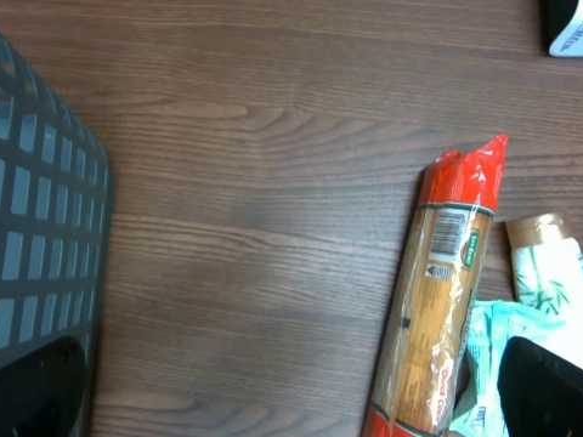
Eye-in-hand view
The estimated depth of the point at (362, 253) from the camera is 37.2 cm.
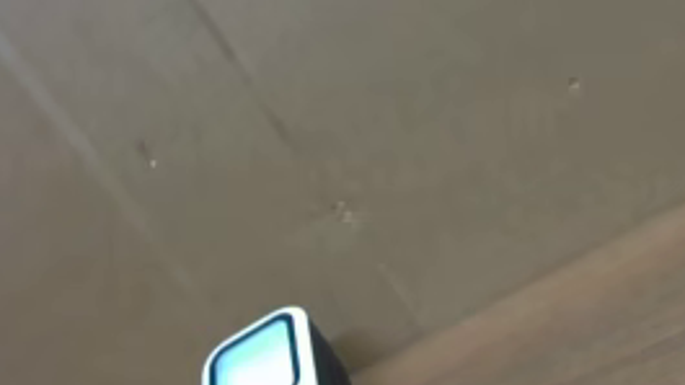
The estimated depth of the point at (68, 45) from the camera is 64.3 cm.
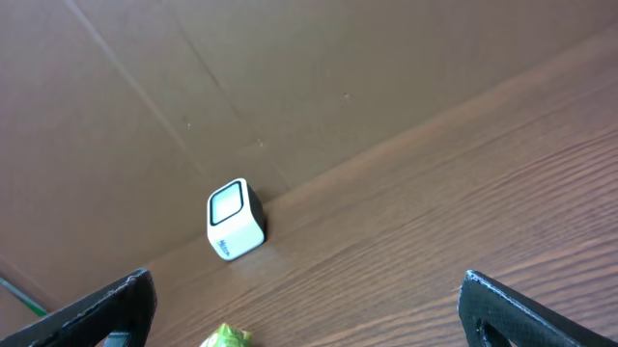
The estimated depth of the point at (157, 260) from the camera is 75.1 cm.
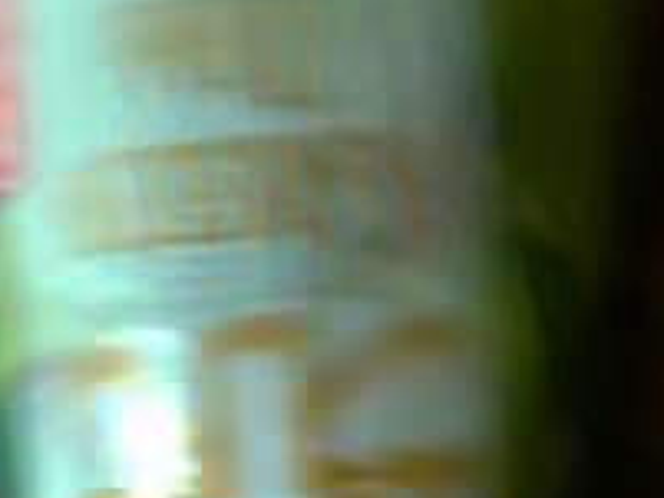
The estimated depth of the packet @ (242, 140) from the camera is 6.4 cm.
